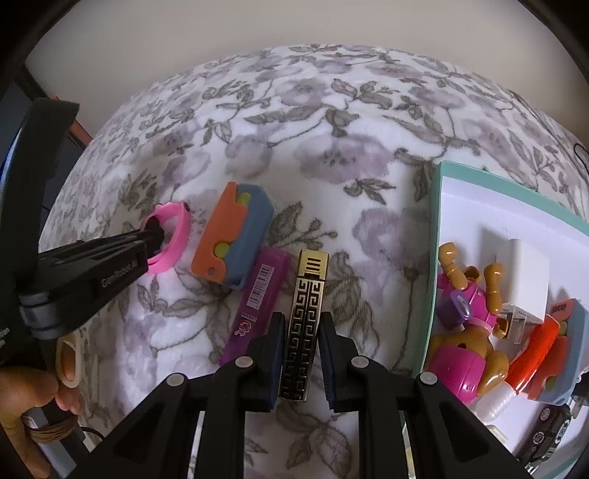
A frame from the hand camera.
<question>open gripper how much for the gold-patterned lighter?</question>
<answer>~1.4 cm</answer>
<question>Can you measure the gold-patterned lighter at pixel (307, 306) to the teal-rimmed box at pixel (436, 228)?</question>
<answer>~7.9 cm</answer>
